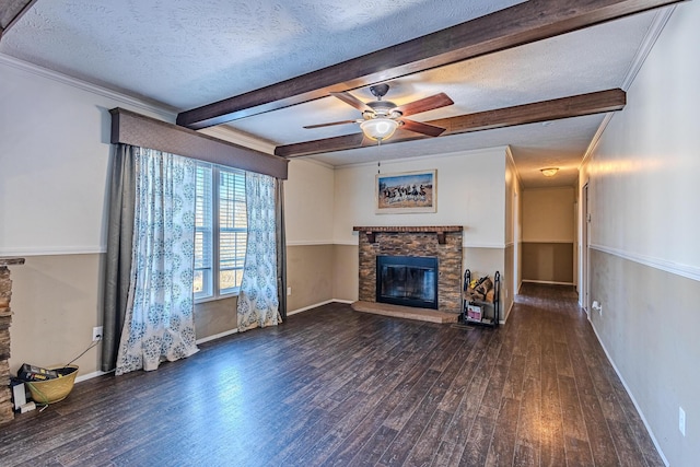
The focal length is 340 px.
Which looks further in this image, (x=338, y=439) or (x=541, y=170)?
(x=541, y=170)

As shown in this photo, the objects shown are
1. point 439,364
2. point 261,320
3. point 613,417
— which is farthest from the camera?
point 261,320

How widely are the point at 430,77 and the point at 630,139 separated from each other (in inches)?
68.9

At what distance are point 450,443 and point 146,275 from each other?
2.97 metres

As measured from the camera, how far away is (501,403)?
2.62 metres

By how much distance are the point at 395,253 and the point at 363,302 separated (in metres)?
1.04

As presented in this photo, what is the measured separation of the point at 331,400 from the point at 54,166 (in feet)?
9.65

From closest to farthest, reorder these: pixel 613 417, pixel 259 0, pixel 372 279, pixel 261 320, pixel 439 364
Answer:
1. pixel 259 0
2. pixel 613 417
3. pixel 439 364
4. pixel 261 320
5. pixel 372 279

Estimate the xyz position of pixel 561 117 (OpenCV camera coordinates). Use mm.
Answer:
(2002, -1097, 3180)

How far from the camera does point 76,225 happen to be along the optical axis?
113 inches

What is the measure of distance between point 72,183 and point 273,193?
2346mm

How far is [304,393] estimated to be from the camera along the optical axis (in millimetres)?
2746

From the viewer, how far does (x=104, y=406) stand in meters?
2.51

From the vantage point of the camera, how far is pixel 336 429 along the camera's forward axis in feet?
7.39

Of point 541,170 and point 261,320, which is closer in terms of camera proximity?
point 261,320

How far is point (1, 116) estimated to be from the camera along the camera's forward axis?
2.49m

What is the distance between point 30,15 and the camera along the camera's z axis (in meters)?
2.03

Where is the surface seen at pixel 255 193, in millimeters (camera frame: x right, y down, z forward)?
(-1274, -545, 4527)

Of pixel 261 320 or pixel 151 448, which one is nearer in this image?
pixel 151 448

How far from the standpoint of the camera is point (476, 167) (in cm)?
509

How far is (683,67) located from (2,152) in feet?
14.5

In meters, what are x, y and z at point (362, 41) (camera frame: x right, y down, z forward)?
(0.08, -1.29, 2.25)

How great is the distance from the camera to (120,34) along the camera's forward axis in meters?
2.20
